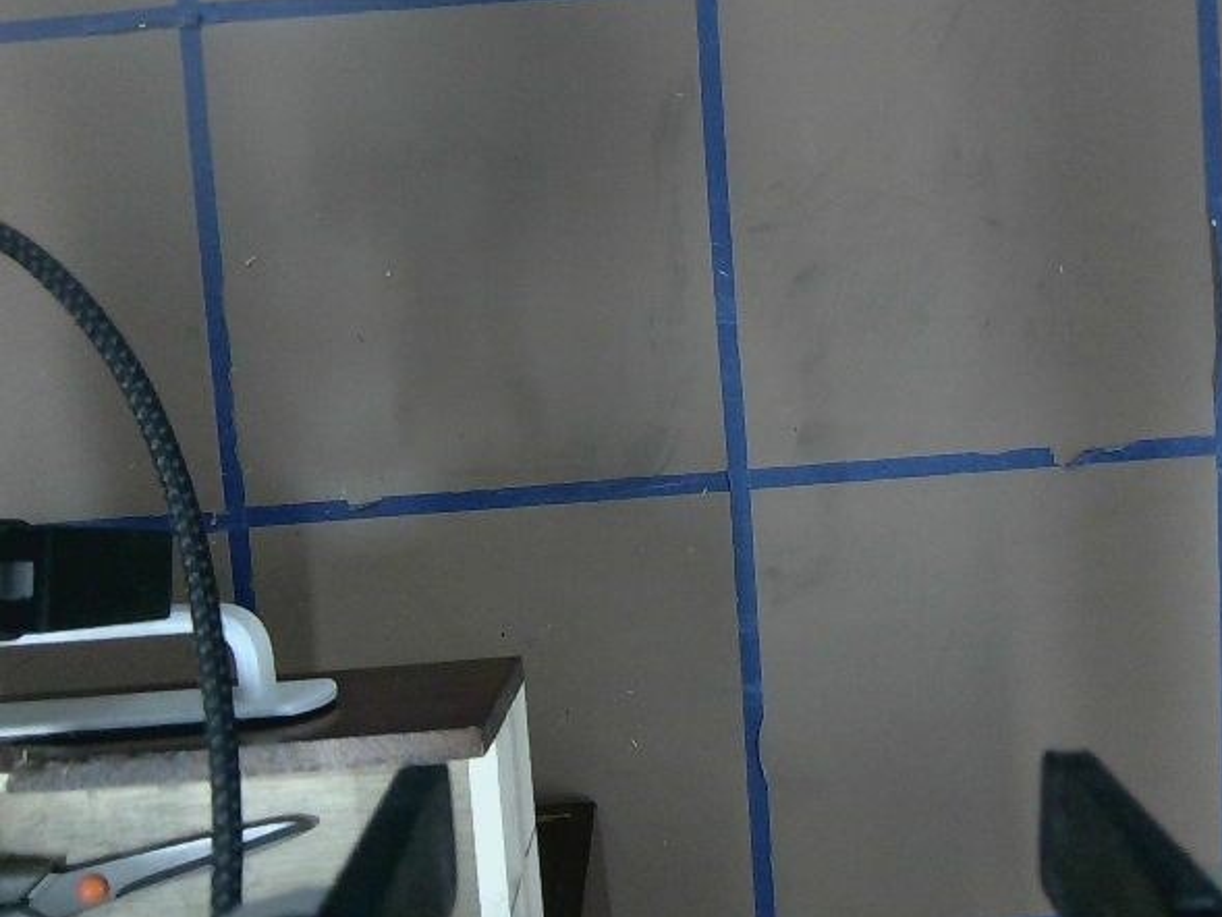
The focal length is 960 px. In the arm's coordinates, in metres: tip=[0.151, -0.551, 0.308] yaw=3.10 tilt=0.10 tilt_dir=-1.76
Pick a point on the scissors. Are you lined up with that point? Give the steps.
Scissors: pixel (38, 886)
Where the gripper would land: (690, 541)
Error right in the image ≈ -0.241 m
Error up in the image ≈ -0.102 m
Image right, in the arm's axes = (cos(yaw), sin(yaw)) = (cos(3.10), sin(3.10)) = (-0.999, 0.042)
Image up, in the arm's axes = (-sin(yaw), cos(yaw)) = (-0.042, -0.999)
Move = error right * image right + error up * image up = -0.241 * (-0.999, 0.042) + (-0.102) * (-0.042, -0.999) = (0.245, 0.092) m
New position = tip + move = (0.151, -0.551) + (0.245, 0.092) = (0.396, -0.459) m
Distance to move = sqrt(0.245^2 + 0.092^2) = 0.262 m
Lined up (within 0.02 m)? 0.262 >= 0.02, so no
